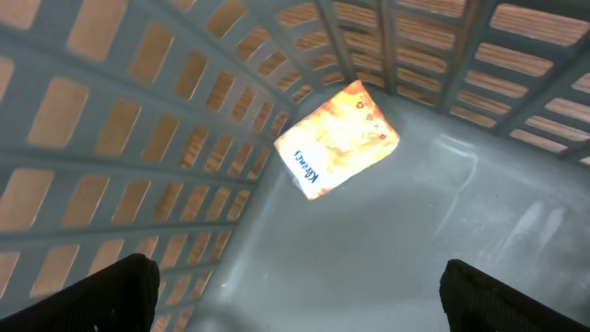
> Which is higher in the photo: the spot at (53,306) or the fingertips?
the fingertips
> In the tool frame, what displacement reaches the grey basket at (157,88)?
left: 63 millimeters, up: 45 millimeters and forward: 65 millimeters
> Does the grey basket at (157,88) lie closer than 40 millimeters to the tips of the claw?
no
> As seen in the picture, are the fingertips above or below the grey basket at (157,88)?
below
